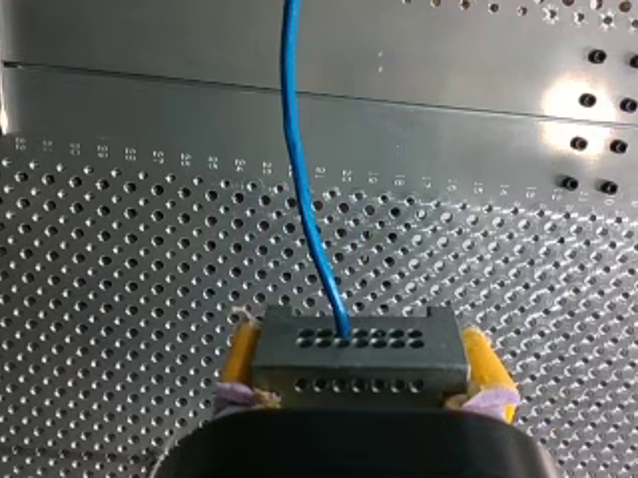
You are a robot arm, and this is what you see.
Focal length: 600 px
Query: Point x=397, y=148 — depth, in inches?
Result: Approx. 17.4 in
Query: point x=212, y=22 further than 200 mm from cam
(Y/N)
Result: Y
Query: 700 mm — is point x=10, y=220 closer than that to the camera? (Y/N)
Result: Y
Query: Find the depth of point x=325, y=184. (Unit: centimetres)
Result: Approx. 45.2 cm
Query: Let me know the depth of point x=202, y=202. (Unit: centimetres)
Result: Approx. 46.0 cm
